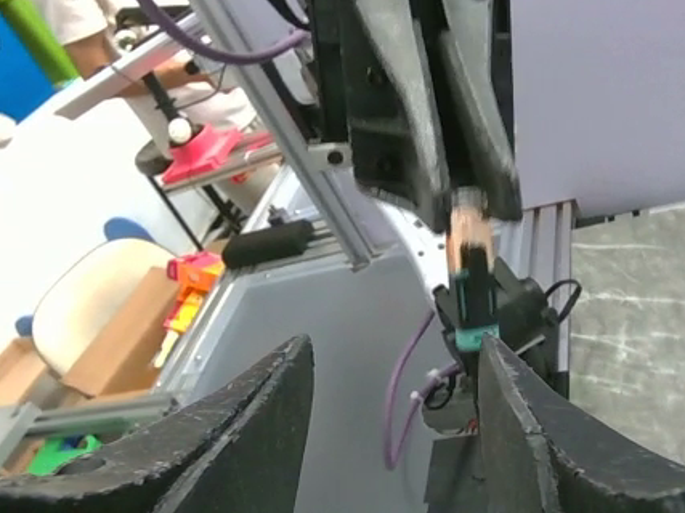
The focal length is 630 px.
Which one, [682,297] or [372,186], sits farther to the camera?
[682,297]

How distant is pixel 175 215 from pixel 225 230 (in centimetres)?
22.0

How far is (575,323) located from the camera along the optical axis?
62.7cm

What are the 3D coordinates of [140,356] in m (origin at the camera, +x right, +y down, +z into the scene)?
(-0.405, 0.204, 1.326)

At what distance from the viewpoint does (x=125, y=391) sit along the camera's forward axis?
1307mm

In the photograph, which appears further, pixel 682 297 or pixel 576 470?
pixel 682 297

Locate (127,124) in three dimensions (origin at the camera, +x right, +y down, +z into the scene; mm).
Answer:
(-884, -548, 2745)

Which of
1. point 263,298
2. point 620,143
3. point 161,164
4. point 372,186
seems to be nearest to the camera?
point 372,186

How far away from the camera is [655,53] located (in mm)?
634

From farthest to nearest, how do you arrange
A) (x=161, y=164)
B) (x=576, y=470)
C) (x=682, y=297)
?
(x=161, y=164)
(x=682, y=297)
(x=576, y=470)

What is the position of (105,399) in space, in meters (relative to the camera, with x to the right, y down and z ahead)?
(-0.331, 0.202, 0.923)

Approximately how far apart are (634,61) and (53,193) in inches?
89.29

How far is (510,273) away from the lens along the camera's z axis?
0.51 m

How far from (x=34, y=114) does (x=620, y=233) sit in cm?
237.0

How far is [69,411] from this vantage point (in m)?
0.94

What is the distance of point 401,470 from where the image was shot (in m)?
0.59

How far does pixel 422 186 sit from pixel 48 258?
2.47 m

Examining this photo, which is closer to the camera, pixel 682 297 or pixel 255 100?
pixel 682 297

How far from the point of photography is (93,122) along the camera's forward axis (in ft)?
8.63

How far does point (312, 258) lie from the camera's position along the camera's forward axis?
98.1 cm

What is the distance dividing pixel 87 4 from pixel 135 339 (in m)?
0.99

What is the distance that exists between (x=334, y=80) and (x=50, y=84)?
9.151 ft

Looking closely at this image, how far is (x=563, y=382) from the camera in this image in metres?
0.57
